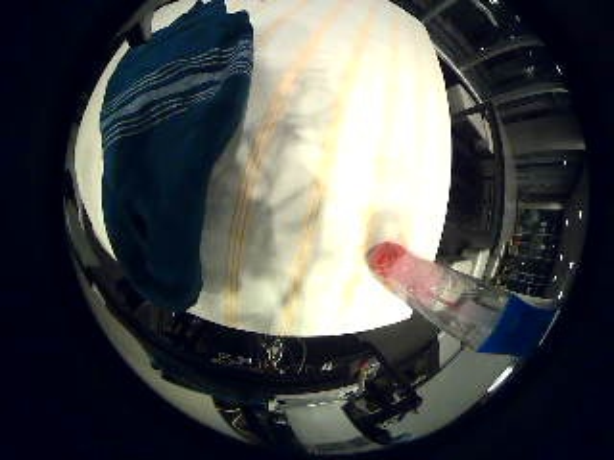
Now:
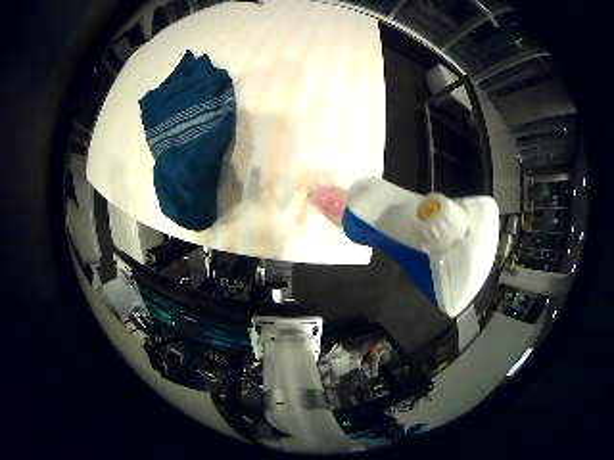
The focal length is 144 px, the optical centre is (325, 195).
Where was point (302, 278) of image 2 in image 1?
hidden
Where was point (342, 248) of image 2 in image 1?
[387, 313]
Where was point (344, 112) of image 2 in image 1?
[419, 126]
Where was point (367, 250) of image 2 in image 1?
[408, 309]
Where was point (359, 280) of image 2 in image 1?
hidden
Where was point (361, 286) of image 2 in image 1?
hidden
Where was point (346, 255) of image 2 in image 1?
[388, 319]
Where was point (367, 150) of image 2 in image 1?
[437, 187]
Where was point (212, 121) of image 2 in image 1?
[198, 92]
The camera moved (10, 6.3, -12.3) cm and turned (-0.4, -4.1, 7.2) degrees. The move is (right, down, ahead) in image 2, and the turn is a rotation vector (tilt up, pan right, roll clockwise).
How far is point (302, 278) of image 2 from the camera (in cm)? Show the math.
In image 1: hidden, so can't triangulate
Depth ≈ 93.6 cm
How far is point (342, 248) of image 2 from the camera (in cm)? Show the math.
In image 1: (387, 313)
Lens distortion: too large to triangulate
Depth ≈ 29.6 cm
